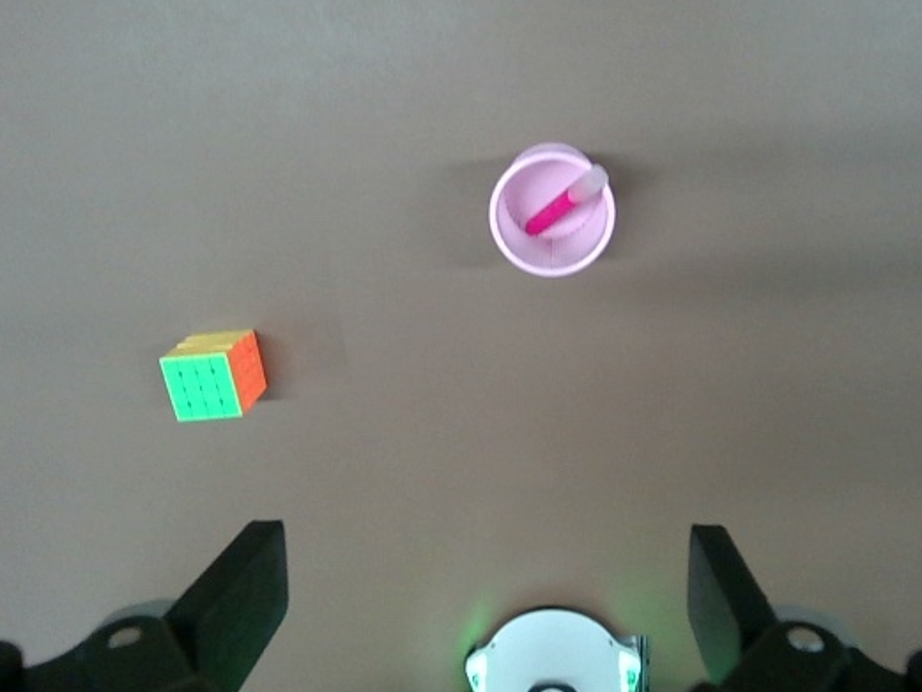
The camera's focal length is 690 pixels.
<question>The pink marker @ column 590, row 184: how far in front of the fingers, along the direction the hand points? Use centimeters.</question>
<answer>32.9 centimetres</answer>
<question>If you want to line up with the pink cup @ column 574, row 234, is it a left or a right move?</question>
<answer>right</answer>
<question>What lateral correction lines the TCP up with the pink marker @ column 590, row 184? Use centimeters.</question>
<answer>right by 5.1 centimetres</answer>
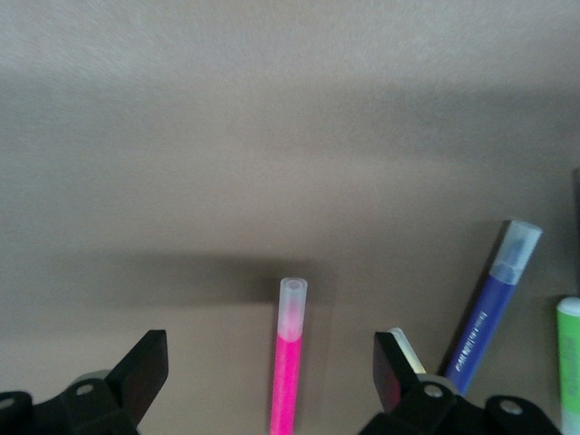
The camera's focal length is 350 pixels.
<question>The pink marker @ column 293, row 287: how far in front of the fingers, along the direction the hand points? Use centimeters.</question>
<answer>4.5 centimetres</answer>
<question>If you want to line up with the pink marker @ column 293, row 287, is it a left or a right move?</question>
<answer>right</answer>
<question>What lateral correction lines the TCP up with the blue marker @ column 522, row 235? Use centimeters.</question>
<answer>right by 14.2 centimetres</answer>
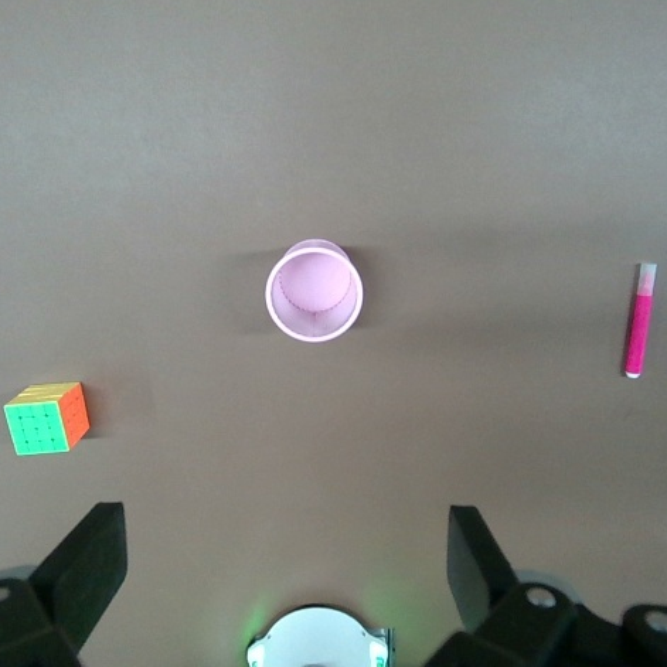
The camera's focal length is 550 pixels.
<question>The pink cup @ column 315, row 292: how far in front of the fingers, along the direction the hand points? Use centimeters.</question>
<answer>44.0 centimetres</answer>
